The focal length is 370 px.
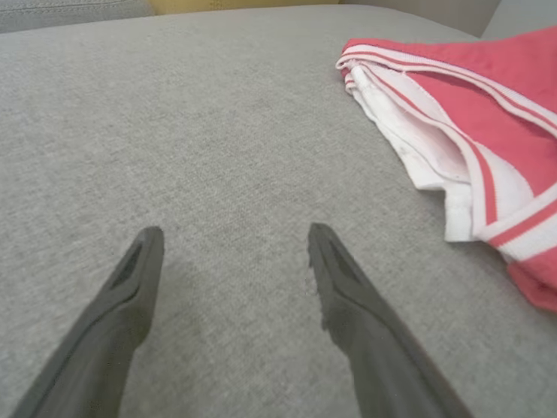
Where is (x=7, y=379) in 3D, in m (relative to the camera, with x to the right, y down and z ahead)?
(-0.062, 0.040, 0.077)

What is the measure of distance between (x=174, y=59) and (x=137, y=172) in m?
0.169

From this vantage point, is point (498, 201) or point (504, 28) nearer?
point (498, 201)

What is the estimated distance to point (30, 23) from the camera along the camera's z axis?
0.357m

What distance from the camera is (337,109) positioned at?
0.303m

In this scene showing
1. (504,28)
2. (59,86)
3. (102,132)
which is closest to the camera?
(102,132)

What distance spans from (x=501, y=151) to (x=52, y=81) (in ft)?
0.967

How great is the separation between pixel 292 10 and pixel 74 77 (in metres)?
0.319

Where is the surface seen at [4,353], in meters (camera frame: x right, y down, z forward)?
(-0.066, 0.035, 0.081)

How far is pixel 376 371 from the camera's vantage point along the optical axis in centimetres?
9.2

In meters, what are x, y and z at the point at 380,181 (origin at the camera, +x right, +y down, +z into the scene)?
(0.063, -0.017, 0.238)

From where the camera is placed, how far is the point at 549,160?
216 mm

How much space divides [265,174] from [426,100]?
0.136 meters

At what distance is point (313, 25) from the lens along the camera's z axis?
1.516 feet

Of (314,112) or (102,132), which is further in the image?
(314,112)

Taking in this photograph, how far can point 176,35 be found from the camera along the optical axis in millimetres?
360

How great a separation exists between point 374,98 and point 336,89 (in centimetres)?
5.2

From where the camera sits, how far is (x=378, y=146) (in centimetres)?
27.1

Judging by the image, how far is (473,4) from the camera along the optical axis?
2.105ft

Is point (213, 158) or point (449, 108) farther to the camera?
point (449, 108)

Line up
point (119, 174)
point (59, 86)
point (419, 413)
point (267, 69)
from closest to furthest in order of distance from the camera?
point (419, 413) < point (119, 174) < point (59, 86) < point (267, 69)

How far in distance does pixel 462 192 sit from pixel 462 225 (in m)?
0.022

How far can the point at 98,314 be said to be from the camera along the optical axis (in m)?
0.093
